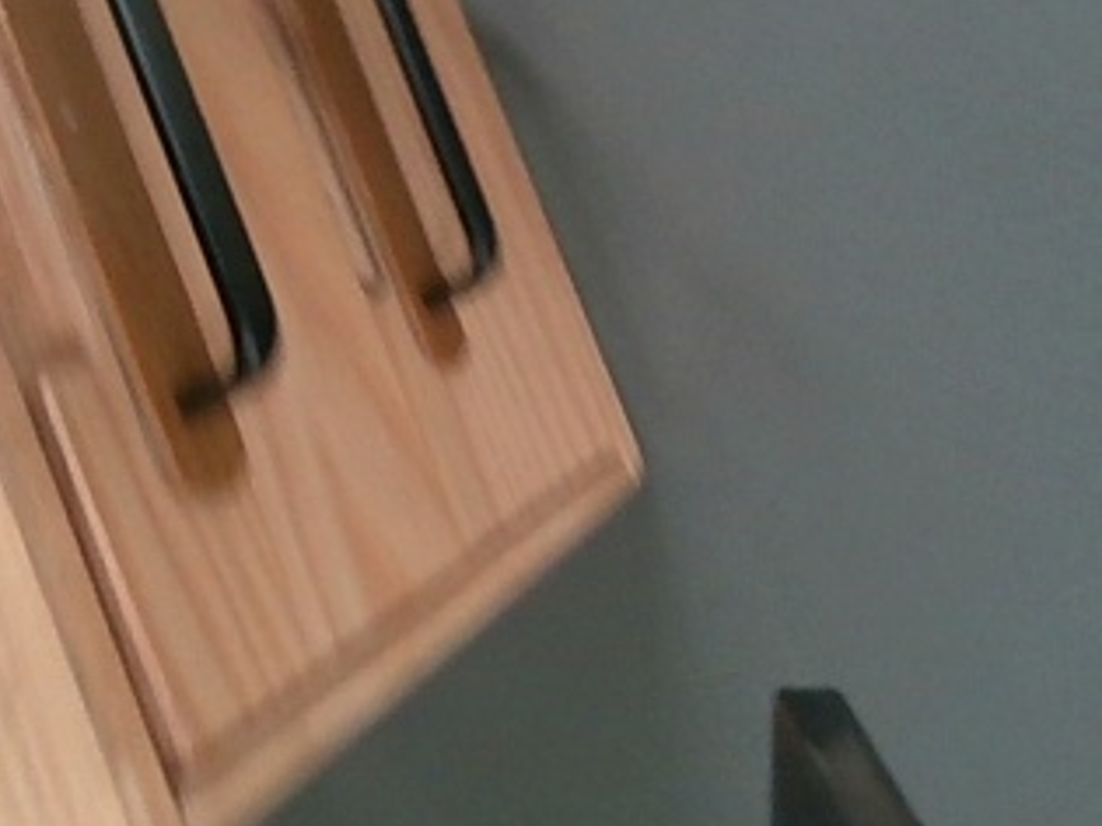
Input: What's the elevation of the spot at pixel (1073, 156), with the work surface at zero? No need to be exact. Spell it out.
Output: zero centimetres
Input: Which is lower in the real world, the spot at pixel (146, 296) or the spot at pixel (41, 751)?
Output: the spot at pixel (146, 296)
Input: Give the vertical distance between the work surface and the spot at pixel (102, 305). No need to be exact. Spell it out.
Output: twenty-nine centimetres
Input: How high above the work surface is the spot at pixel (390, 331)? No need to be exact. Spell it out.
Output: sixteen centimetres
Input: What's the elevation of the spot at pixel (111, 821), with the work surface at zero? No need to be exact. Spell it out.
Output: thirty-three centimetres
